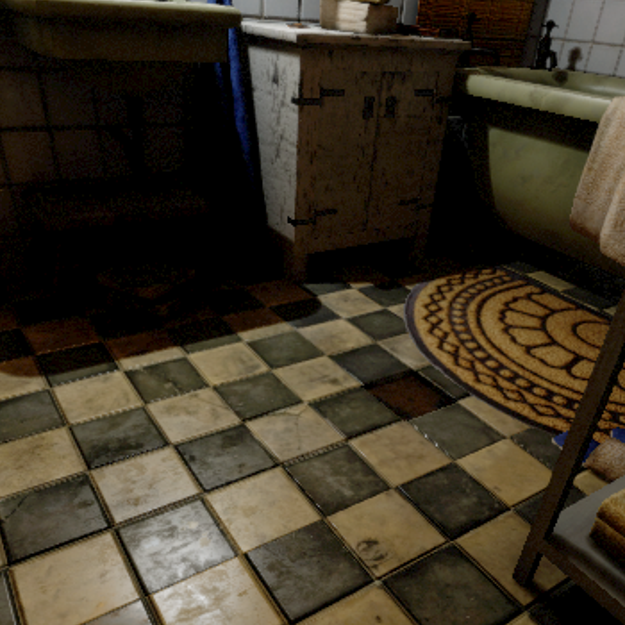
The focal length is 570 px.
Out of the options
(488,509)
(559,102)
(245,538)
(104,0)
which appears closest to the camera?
(245,538)

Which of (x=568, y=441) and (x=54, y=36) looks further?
(x=54, y=36)

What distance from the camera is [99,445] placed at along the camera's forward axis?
1.47 metres

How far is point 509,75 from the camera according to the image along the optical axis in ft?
9.38

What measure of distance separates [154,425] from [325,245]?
3.97 ft

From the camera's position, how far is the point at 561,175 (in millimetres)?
2324

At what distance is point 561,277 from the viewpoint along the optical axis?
2.72 metres

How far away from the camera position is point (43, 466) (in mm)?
1385

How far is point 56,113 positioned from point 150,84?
478mm

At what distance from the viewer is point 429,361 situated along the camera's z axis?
1.95 m

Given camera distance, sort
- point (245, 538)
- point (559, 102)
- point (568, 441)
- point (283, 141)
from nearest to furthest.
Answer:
point (568, 441), point (245, 538), point (559, 102), point (283, 141)

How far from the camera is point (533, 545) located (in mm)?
1071

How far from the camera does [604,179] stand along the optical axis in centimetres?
199

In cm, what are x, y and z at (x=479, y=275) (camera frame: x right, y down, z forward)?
(78, -15, 268)

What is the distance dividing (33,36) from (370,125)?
1.17 metres

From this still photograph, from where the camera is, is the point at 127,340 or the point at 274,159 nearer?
the point at 127,340

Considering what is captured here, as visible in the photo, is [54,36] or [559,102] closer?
[54,36]

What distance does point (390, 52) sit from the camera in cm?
231

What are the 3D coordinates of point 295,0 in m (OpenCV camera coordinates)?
(-0.06, -1.21, 2.55)

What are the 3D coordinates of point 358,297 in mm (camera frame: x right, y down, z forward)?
(194, -41, 2390)

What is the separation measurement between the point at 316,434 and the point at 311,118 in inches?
48.6

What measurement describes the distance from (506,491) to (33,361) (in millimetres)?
1462

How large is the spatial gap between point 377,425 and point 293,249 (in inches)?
40.3
